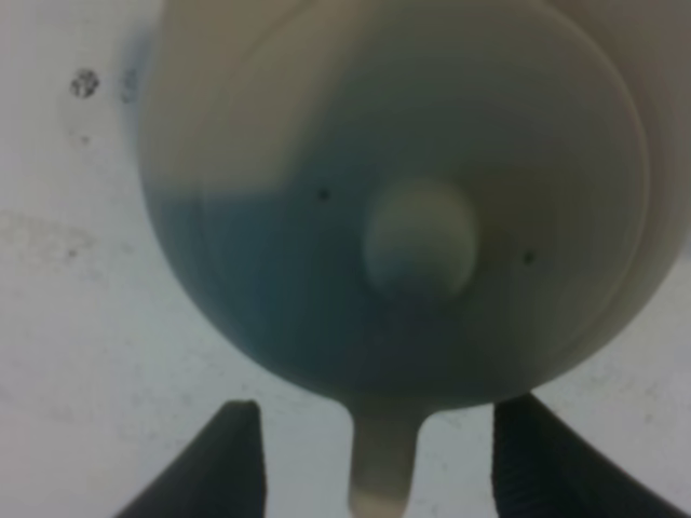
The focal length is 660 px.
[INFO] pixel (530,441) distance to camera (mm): 96
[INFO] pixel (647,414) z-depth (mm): 174
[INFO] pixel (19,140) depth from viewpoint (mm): 151
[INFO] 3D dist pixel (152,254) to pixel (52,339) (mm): 39
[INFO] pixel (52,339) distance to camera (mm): 173
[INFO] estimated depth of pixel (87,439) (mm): 188
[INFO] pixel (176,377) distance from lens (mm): 176
